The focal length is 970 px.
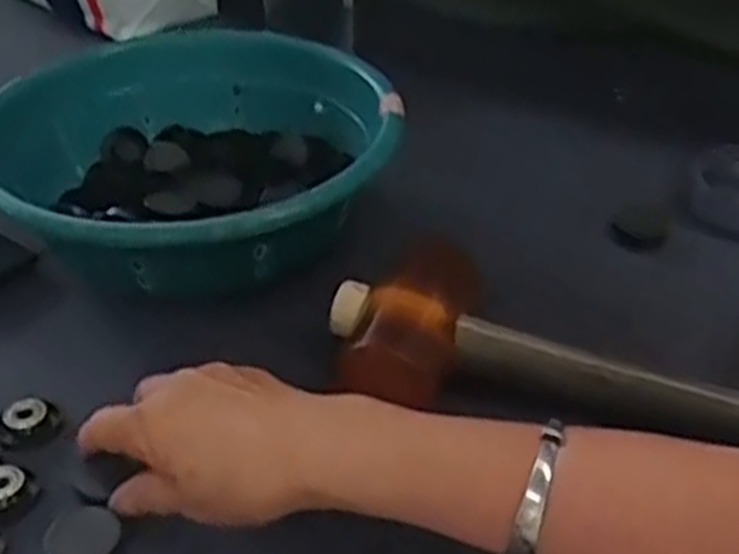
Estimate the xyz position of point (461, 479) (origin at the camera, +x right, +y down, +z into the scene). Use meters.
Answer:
(0.037, 0.081, 0.387)

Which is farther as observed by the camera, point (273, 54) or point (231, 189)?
point (273, 54)

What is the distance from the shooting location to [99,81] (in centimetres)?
70.5

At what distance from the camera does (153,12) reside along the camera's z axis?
946 millimetres

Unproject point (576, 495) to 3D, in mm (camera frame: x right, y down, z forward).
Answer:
(80, 84, 373)

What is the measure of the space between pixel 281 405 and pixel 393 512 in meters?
0.069

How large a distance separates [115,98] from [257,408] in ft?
1.236

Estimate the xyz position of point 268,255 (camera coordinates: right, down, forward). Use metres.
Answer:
(-0.058, -0.012, 0.555)

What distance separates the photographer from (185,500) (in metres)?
0.422

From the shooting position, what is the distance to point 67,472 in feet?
1.560

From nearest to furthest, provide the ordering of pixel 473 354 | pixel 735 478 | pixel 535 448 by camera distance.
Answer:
pixel 735 478, pixel 535 448, pixel 473 354

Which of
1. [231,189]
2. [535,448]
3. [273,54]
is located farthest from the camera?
[273,54]

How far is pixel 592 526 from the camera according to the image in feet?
1.215

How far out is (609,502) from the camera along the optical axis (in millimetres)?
367

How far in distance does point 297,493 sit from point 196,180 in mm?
321

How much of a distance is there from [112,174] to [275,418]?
33.2 cm

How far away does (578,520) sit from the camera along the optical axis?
1.222 feet

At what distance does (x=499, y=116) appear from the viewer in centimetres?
86.0

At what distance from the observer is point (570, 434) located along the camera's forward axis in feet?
1.277

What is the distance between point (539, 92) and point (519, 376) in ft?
1.319

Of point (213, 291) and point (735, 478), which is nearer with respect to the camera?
point (735, 478)

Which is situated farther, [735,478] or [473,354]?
[473,354]

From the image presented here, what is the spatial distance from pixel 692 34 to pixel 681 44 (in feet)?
0.109
